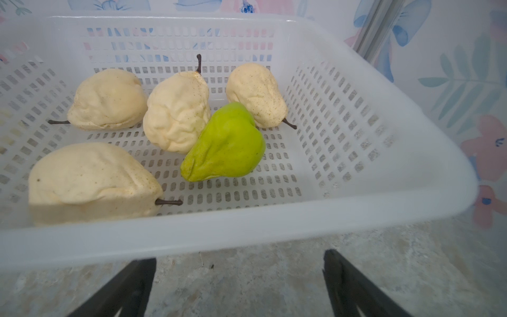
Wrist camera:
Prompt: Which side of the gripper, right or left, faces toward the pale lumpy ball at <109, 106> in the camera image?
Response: left

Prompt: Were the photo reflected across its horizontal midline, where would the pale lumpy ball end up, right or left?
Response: left

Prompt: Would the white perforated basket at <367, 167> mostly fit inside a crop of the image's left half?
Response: no

